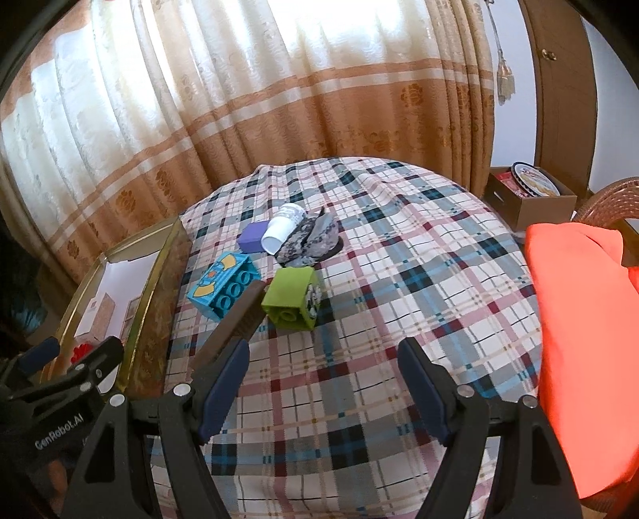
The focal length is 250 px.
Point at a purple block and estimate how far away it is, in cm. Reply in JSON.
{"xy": [249, 240], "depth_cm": 26.5}
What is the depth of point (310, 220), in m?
0.242
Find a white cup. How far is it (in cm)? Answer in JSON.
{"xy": [289, 215], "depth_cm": 25.1}
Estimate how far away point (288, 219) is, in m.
0.249
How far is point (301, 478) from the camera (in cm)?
10.2
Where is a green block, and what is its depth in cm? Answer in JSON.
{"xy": [291, 300], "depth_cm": 17.0}
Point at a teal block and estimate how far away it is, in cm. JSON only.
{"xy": [225, 280], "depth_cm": 20.4}
